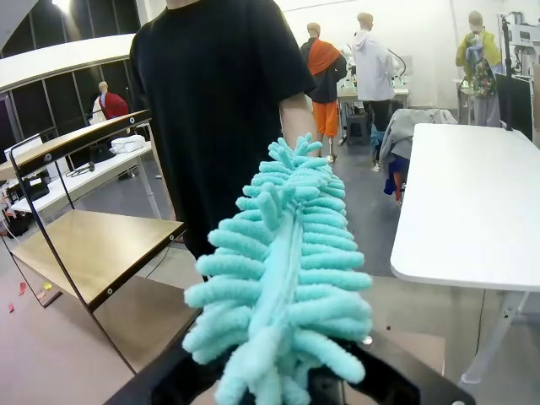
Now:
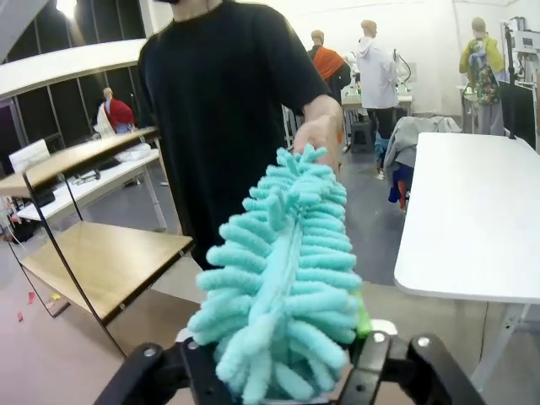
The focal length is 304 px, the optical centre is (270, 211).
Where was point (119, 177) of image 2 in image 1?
[113, 169]
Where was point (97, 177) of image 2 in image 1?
[91, 169]
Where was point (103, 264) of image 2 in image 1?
[92, 250]
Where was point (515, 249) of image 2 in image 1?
[513, 237]
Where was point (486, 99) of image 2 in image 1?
[482, 93]
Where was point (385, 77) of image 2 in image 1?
[381, 69]
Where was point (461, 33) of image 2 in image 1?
[458, 27]
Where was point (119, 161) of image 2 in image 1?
[113, 153]
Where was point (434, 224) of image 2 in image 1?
[431, 212]
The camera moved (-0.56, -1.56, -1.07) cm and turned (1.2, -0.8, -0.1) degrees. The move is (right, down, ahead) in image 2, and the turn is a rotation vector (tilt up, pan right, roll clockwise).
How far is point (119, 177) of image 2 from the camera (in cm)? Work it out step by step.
Same point in image 1: (113, 169)
Lens distortion: too large to triangulate
Estimated depth: about 181.9 cm
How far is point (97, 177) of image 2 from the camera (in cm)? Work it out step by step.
Same point in image 1: (91, 169)
Lens distortion: too large to triangulate
Estimated depth: about 187.8 cm
